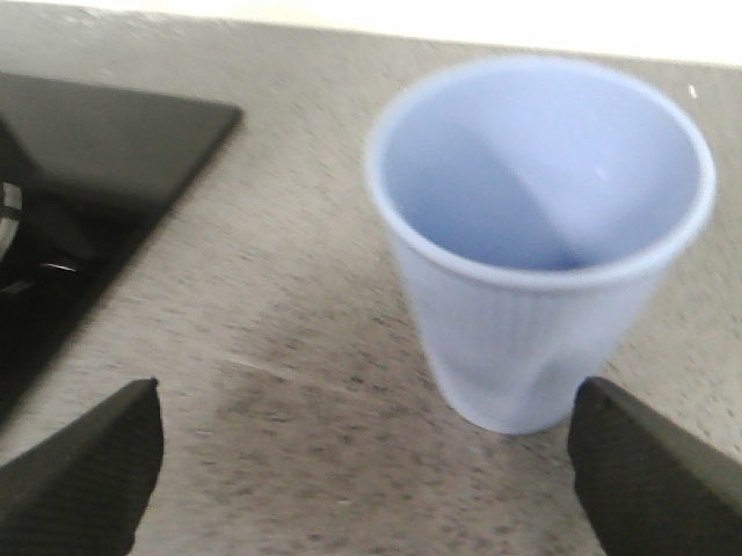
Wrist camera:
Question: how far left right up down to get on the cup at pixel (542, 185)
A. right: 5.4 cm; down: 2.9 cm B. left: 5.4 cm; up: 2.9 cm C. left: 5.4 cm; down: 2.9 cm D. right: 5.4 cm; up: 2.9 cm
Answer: D.

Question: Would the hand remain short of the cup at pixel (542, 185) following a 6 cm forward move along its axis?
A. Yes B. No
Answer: A.

